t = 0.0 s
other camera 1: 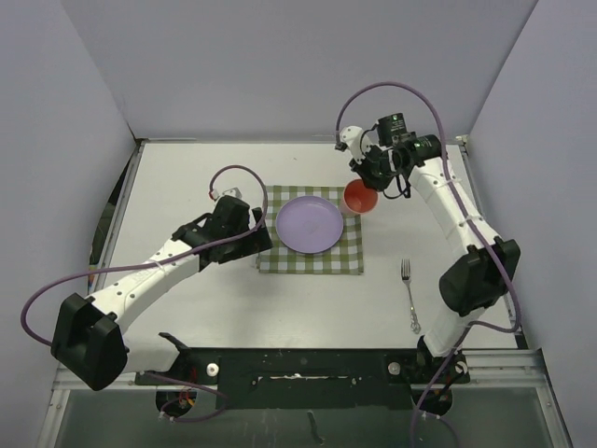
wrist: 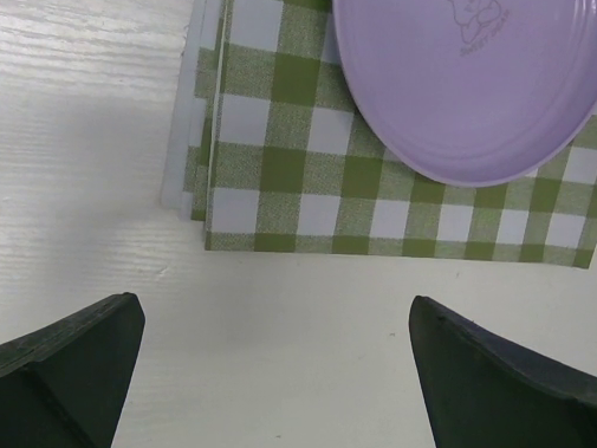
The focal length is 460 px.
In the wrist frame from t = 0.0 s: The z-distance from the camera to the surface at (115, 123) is 22.3 cm.
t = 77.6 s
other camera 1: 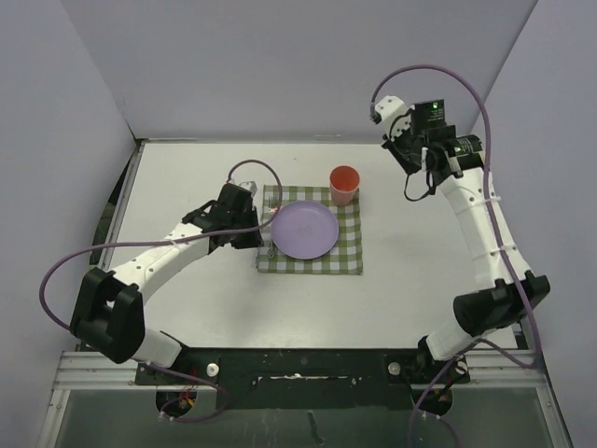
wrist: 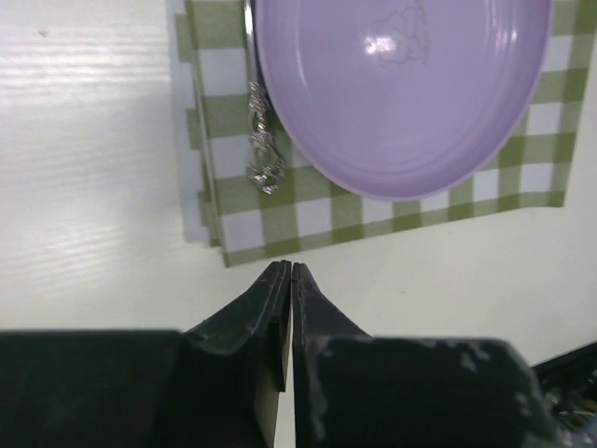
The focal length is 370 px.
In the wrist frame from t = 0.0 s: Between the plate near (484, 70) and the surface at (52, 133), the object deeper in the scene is the plate near (484, 70).
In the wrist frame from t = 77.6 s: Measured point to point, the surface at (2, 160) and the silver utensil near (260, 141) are 13.5 cm apart.
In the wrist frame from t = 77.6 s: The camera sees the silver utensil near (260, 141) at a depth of 22.4 cm.
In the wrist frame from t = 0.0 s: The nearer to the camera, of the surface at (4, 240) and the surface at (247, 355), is the surface at (4, 240).
